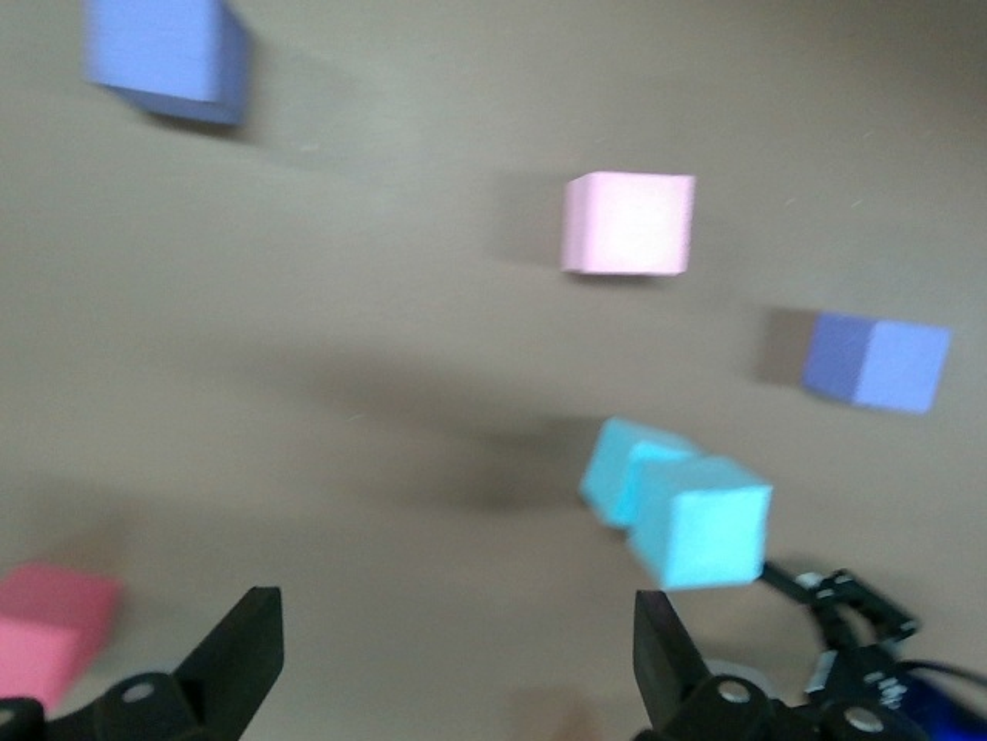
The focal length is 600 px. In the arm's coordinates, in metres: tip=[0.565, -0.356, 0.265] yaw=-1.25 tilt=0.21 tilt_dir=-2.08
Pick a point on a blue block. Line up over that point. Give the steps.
Blue block: pixel (700, 528)
Spot straight below the gripper: (427, 374)
Offset right in the picture ≈ 0.142 m
Offset up in the picture ≈ -0.062 m
Picture right, in the arm's axes = (cos(yaw), sin(yaw)) = (cos(-1.25), sin(-1.25)) = (0.315, -0.949)
Picture up, in the arm's axes = (-sin(yaw), cos(yaw)) = (0.949, 0.315)
Move = offset right × picture right + offset up × picture up = 0.142 × (0.315, -0.949) + (-0.062) × (0.949, 0.315) = (-0.014, -0.154) m
New position = tip + move = (0.565, -0.356) + (-0.014, -0.154) = (0.551, -0.510) m
Length of the move = √((-0.014)² + (-0.154)²) = 0.155 m
Lined up before moving (within 0.02 m)? 0.155 ≥ 0.02, so no
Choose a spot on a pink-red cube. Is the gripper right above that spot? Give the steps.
Pink-red cube: pixel (56, 610)
Spot straight below the gripper: (427, 374)
Offset right in the picture ≈ -0.238 m
Offset up in the picture ≈ -0.126 m
Picture right, in the arm's axes = (cos(yaw), sin(yaw)) = (cos(-1.25), sin(-1.25)) = (0.315, -0.949)
Picture up, in the arm's axes = (-sin(yaw), cos(yaw)) = (0.949, 0.315)
Move = offset right × picture right + offset up × picture up = -0.238 × (0.315, -0.949) + (-0.126) × (0.949, 0.315) = (-0.195, 0.186) m
New position = tip + move = (0.565, -0.356) + (-0.195, 0.186) = (0.370, -0.170) m
Length of the move = √((-0.195)² + 0.186²) = 0.269 m
Lined up (within 0.02 m)? 0.269 ≥ 0.02, so no
